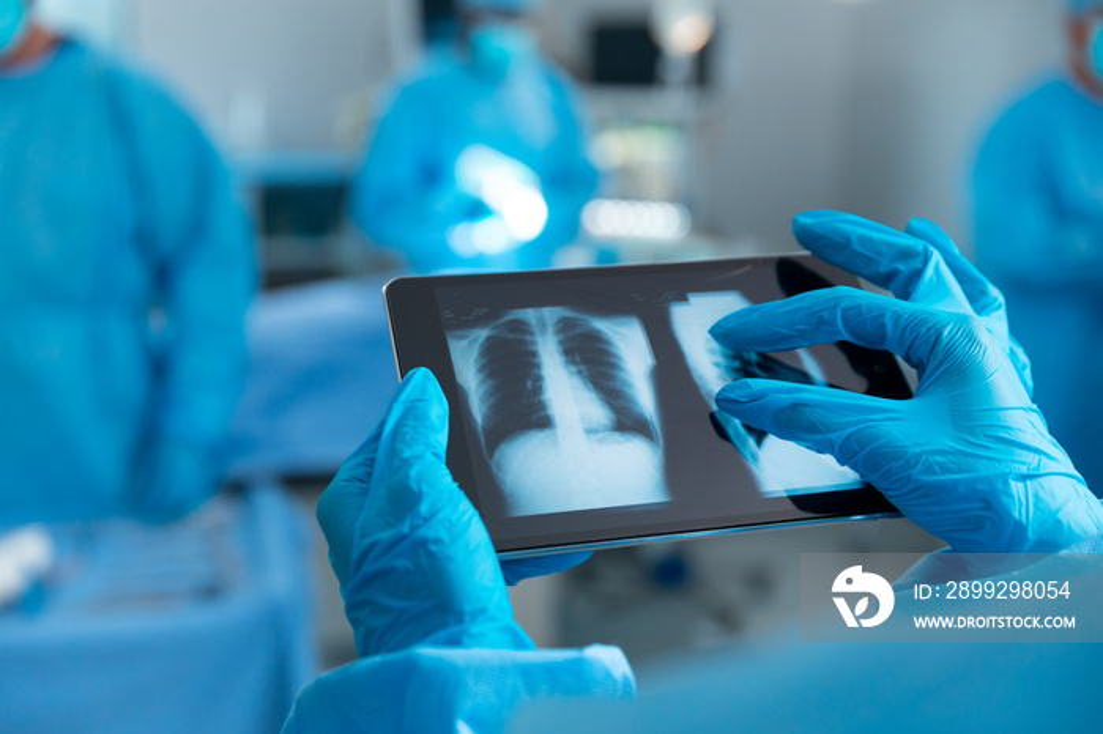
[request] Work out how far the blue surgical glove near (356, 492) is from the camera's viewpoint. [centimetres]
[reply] around 58.9 cm
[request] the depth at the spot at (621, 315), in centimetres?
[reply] around 65.7 cm
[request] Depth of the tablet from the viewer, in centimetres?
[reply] around 63.6 cm
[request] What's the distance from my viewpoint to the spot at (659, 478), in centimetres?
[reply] around 61.3 cm
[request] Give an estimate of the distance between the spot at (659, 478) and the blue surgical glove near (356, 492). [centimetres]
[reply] around 13.0 cm
